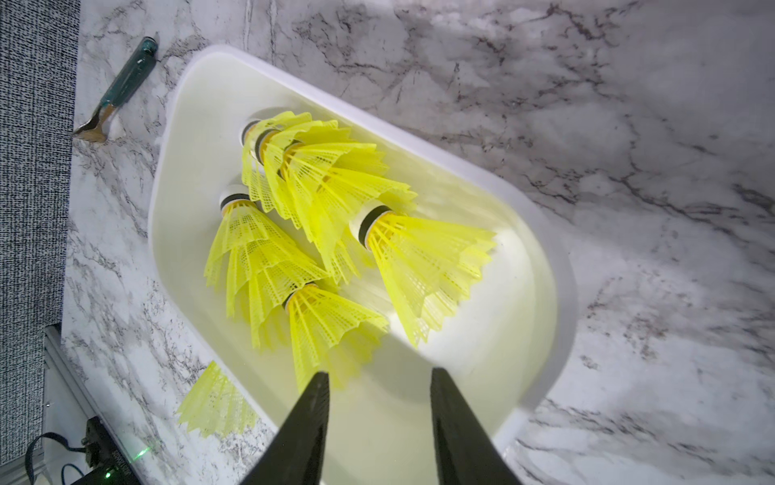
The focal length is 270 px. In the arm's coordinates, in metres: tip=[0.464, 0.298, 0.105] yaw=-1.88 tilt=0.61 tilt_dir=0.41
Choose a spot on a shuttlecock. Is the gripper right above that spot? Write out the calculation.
Shuttlecock: at (216, 411)
Where the gripper would land: (431, 324)
Gap right in the picture ≈ -0.174 m
Gap up in the picture ≈ -0.087 m
Picture right, in the arm's axes = (cos(yaw), sin(yaw)) = (cos(-1.88), sin(-1.88)) = (-0.304, -0.953)
Picture up, in the arm's axes = (-sin(yaw), cos(yaw)) = (0.953, -0.304)
Move = gap right · picture right + gap up · picture up = -0.174 · (-0.304, -0.953) + (-0.087) · (0.953, -0.304) = (-0.030, 0.192) m
New position = tip + move = (0.464, 0.298) + (-0.030, 0.192) = (0.434, 0.490) m
Distance to move = √((-0.030)² + 0.192²) = 0.194 m
Lined up (within 0.02 m)? 0.194 ≥ 0.02, so no
